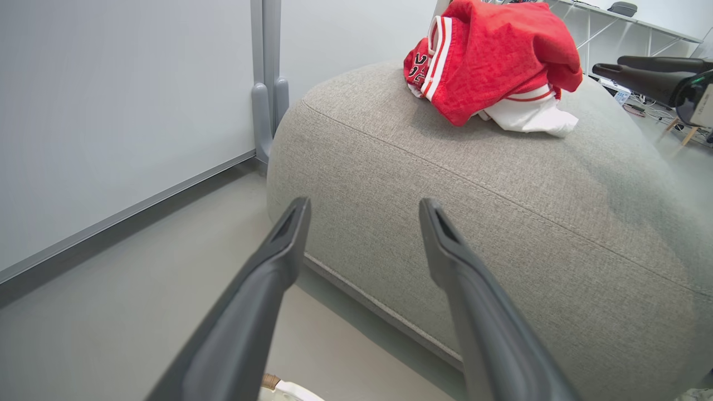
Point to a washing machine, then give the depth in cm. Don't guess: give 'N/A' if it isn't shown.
N/A
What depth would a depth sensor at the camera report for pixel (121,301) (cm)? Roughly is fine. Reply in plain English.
It's roughly 41 cm from the lens.
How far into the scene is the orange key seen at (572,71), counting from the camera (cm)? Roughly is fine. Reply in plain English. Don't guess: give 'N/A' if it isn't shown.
N/A
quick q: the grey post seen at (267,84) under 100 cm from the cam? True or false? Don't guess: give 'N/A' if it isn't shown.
true
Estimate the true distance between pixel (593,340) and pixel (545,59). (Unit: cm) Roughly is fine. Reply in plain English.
That's roughly 27 cm.
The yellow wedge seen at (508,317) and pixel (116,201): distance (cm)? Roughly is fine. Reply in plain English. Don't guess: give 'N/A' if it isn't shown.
N/A
